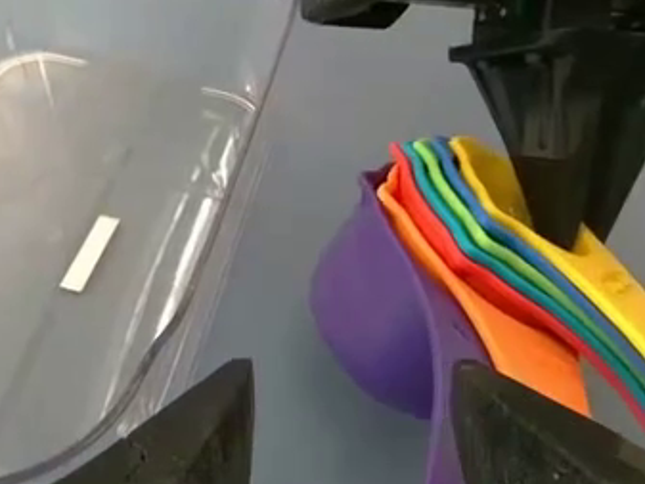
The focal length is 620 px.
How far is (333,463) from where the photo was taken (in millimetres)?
239

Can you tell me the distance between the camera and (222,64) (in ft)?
1.231

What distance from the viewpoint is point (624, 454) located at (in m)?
0.070

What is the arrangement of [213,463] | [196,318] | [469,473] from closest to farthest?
[213,463]
[469,473]
[196,318]

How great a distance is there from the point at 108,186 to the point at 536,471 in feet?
0.879

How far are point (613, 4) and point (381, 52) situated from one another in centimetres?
24.3

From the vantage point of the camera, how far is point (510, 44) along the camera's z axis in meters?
0.187

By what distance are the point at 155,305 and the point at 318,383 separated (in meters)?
0.078

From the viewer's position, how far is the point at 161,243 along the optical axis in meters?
0.286

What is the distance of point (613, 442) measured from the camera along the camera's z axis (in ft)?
0.241

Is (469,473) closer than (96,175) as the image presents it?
Yes

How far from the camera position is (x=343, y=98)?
0.372 meters

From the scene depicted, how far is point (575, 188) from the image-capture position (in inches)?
7.32

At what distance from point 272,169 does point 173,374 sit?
12.7cm

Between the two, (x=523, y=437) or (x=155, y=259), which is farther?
(x=155, y=259)

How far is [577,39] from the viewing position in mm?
172

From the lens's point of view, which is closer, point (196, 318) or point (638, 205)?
point (196, 318)

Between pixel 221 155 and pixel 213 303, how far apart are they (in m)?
0.092

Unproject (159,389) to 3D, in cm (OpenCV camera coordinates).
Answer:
(-6.5, 5.9, 24.3)

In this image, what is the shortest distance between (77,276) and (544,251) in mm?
192

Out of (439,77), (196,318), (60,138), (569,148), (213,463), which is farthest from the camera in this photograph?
(439,77)

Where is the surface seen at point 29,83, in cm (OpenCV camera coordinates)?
(-16.1, -8.7, 33.8)

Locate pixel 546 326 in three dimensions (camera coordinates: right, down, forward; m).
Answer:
(0.065, 0.025, 0.182)
